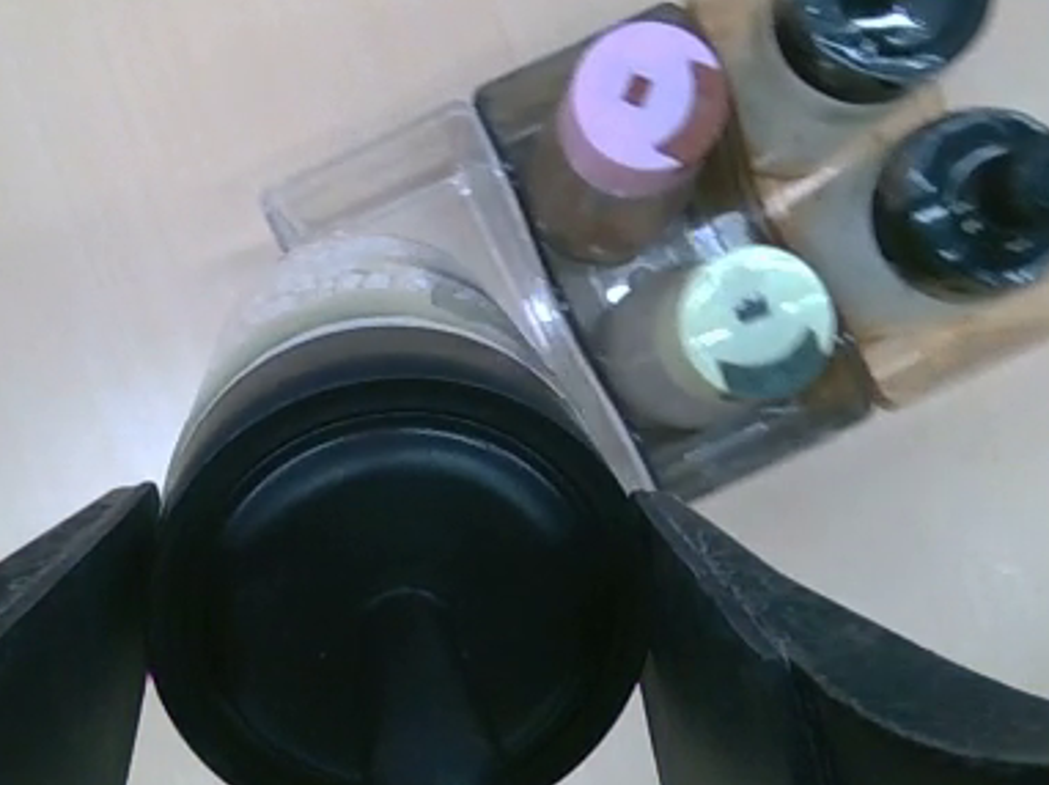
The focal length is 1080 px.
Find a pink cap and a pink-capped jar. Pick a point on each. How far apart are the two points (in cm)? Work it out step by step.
Pink cap: pixel (641, 116), depth ≈ 32.3 cm
Pink-capped jar: pixel (611, 171), depth ≈ 33.2 cm
Gap in the image plane ≈ 1.6 cm
Depth gap = 33.2 - 32.3 = 0.9 cm
Straight-line distance = √(gap in the image plane² + depth gap²) = √(1.6² + 0.9²) = 1.8 cm
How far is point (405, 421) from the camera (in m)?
0.123
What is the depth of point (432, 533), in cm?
12.3
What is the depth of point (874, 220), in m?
0.334
